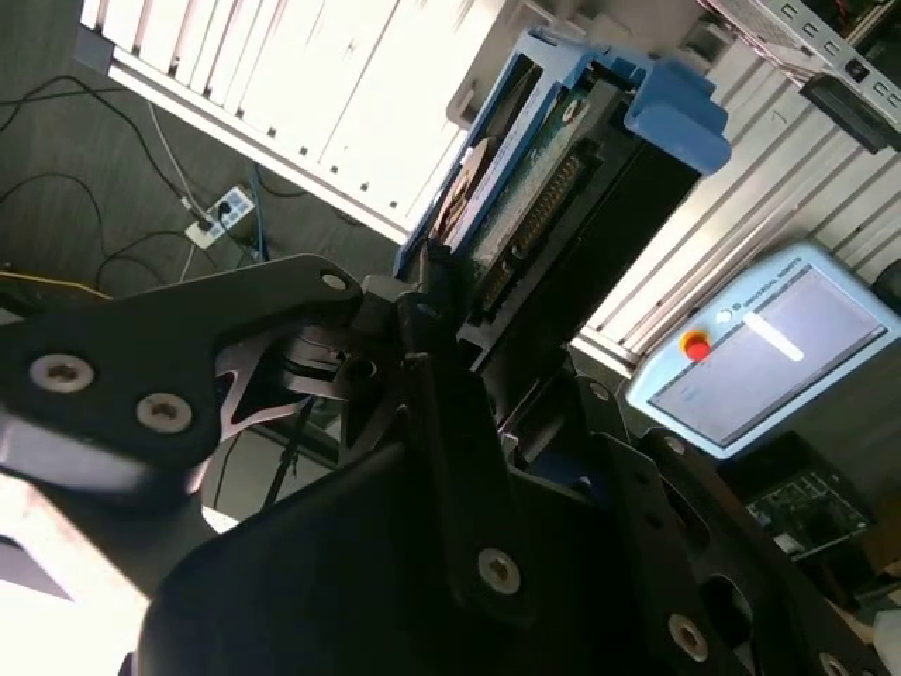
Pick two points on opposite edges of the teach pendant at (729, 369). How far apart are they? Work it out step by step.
Actual size ≈ 29.9 cm
Edges: (657, 421), (856, 280)
Size in pixels = √((856 - 657)² + (421 - 280)²) = 244 px
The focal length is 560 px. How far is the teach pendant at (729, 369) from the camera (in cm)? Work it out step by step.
Depth = focal length · actual size / size in pixels = 560 · 29.9 / 244 = 68.6 cm
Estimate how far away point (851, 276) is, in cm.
65.5
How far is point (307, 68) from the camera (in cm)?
59.6
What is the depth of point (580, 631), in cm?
7.0
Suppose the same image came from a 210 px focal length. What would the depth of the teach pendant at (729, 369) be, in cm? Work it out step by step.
Depth = focal length · actual size / size in pixels = 210 · 29.9 / 244 = 25.7 cm
